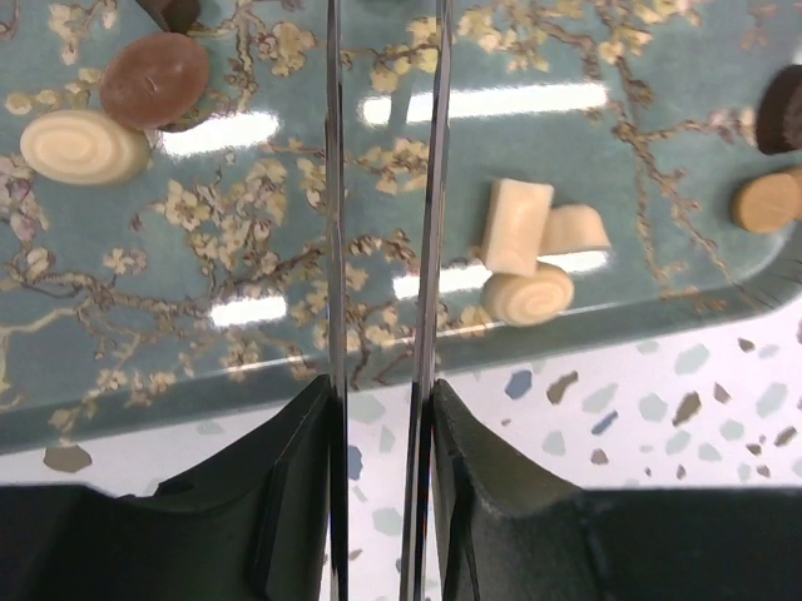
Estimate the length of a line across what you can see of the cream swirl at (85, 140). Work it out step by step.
Physical size ≈ 2.4 cm
Edges: (85, 110), (85, 184)
Size in the image = 184 − 110 = 74 px
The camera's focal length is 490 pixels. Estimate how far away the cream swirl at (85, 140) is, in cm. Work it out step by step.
Distance = focal length × physical size ÷ size in the image = 490 × 2.4 ÷ 74 = 15.9 cm
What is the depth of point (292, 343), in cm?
20.7
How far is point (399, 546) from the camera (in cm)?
25.0
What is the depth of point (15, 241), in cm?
18.0
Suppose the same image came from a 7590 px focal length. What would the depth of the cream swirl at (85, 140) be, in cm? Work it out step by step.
Distance = focal length × physical size ÷ size in the image = 7590 × 2.4 ÷ 74 = 246.2 cm
